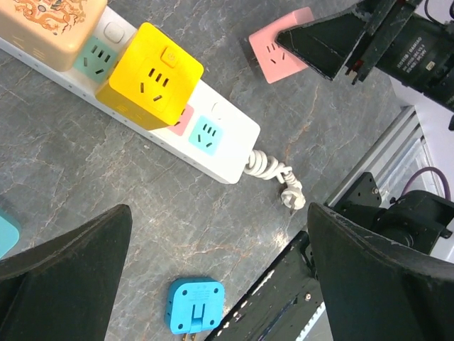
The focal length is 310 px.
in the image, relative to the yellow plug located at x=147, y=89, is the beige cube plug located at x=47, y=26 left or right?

left

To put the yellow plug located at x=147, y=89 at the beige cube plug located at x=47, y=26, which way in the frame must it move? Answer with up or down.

up

